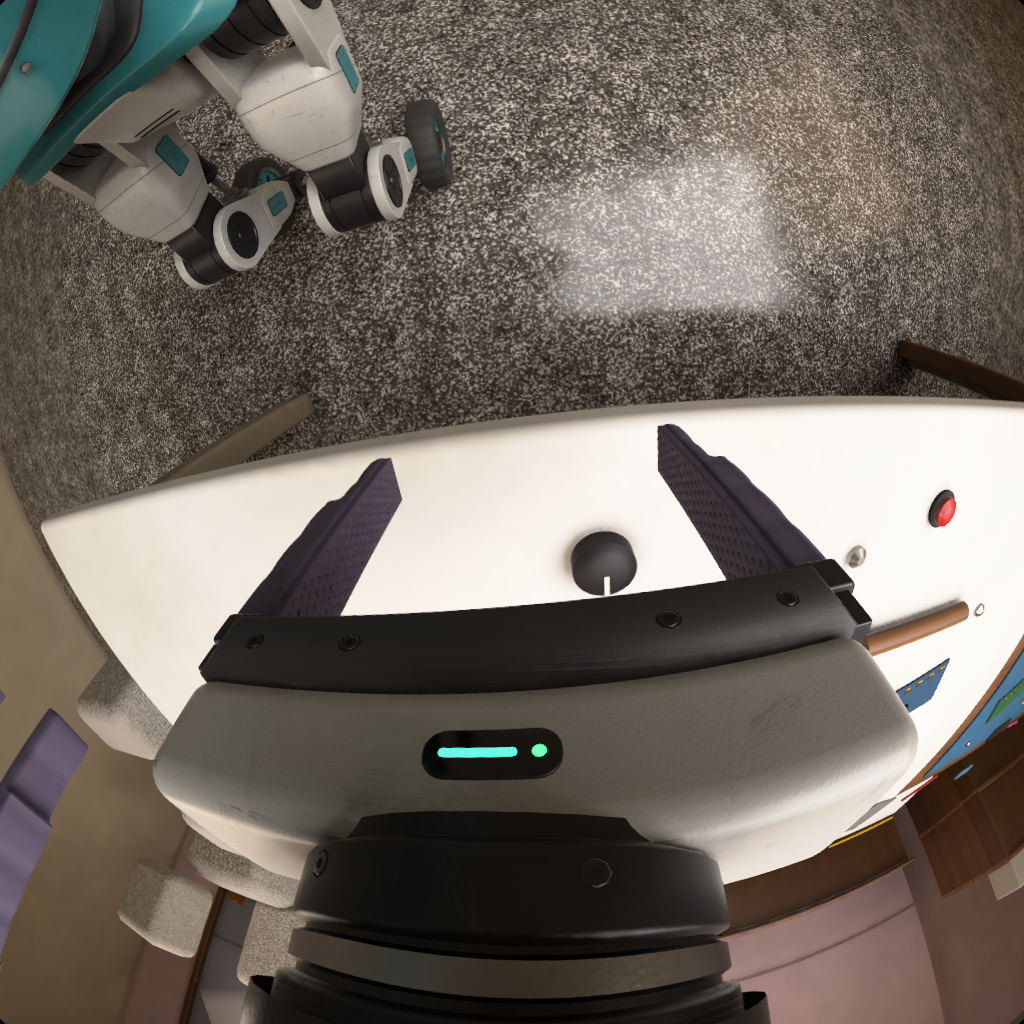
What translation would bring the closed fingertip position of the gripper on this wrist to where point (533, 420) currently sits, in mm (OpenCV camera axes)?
(10, -44, 109)

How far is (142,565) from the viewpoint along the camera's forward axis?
1.255ft

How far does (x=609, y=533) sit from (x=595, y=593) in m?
0.050

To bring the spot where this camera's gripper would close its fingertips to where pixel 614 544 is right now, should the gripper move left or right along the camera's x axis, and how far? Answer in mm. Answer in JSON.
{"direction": "right", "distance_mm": 71}

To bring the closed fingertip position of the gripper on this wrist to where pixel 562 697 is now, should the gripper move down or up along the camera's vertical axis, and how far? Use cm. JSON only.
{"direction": "down", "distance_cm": 5.1}

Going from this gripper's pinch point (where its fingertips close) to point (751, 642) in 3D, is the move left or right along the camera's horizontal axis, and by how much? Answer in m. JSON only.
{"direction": "right", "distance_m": 0.033}

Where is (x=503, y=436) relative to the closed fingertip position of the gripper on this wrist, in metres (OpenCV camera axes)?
(-0.012, -0.030, 0.099)

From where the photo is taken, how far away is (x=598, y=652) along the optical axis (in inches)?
2.62

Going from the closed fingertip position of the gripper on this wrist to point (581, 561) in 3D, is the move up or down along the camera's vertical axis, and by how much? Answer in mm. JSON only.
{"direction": "down", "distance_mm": 61}

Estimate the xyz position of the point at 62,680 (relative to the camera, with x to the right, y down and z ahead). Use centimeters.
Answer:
(-254.0, 95.2, 136.5)

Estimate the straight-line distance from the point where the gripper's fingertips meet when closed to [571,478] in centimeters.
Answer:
11.6

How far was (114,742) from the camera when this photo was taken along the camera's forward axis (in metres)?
1.021

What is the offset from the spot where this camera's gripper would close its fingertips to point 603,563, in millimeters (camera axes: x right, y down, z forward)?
(63, 63, 115)

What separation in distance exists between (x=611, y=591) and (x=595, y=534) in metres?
0.048

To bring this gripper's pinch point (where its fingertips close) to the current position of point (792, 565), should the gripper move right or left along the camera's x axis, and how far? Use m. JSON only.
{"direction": "right", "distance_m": 0.062}

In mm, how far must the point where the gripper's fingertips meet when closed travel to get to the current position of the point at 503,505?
124

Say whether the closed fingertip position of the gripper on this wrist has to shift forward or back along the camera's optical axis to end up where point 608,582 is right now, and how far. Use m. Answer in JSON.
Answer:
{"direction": "forward", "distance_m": 0.120}

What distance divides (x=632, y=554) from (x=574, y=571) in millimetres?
47

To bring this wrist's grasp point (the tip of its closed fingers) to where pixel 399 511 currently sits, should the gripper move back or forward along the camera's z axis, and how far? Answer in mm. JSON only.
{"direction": "forward", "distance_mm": 128}

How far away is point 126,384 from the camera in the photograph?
99.3 centimetres
